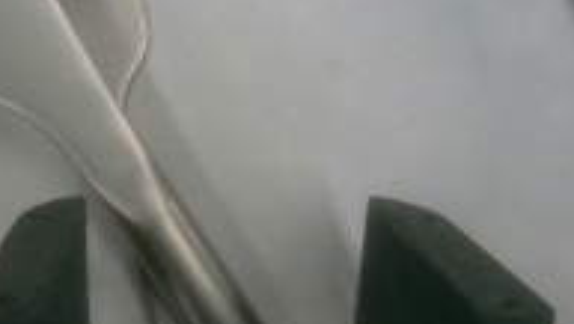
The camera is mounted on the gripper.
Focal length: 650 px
- how far away is the knife at [28, 69] from the camera in this shot
Tell me briefly.
- Maybe 3.9 inches.
- Guess how far the surface at [215, 132] is from the lens. Tell me briefly.
- Roughly 4.7 inches from the viewpoint.
- is the surface at [539, 114] nearer to camera compared to the surface at [483, 310]
Reply YES or NO.
- NO
